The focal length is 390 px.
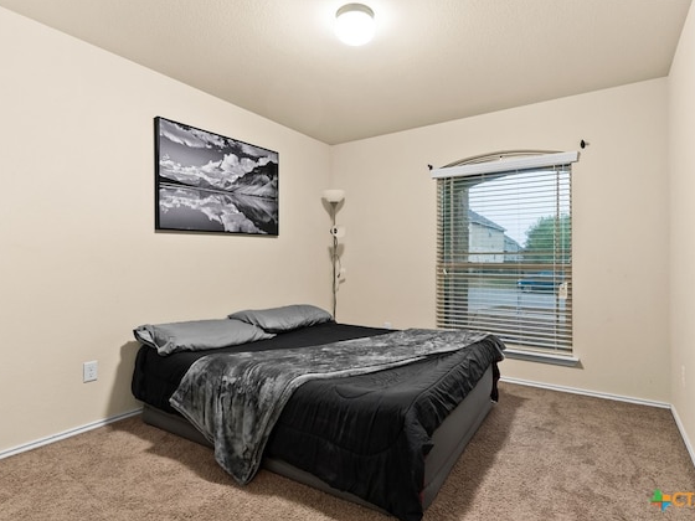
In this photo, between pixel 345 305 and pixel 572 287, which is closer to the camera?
pixel 572 287

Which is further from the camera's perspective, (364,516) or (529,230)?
(529,230)

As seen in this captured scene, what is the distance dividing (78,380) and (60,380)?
11 cm

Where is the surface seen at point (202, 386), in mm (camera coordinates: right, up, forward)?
(-801, -700, 2191)

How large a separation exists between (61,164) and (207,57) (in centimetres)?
117

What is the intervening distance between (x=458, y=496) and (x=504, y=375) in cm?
200

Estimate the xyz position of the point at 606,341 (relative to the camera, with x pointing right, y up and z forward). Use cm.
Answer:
(210, -66, 310)

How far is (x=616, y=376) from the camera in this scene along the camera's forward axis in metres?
3.06

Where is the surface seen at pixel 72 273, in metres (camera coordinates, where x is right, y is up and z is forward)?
(-1.73, -0.08, 2.51)

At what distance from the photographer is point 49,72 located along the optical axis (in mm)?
2423

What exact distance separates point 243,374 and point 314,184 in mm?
2830

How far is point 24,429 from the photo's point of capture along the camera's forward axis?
2314 millimetres

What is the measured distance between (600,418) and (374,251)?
8.41 feet

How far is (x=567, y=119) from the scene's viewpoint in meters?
3.26

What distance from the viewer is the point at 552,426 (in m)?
2.56

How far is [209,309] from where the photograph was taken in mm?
3302

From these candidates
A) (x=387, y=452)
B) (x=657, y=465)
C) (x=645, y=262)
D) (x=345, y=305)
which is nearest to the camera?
(x=387, y=452)

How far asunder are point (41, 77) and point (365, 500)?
2.94 metres

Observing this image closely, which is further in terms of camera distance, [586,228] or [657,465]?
[586,228]

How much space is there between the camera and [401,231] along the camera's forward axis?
420 cm

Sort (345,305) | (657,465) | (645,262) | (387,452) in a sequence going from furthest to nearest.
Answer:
(345,305) > (645,262) > (657,465) > (387,452)

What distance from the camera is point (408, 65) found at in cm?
278

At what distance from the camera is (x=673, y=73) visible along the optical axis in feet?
8.69
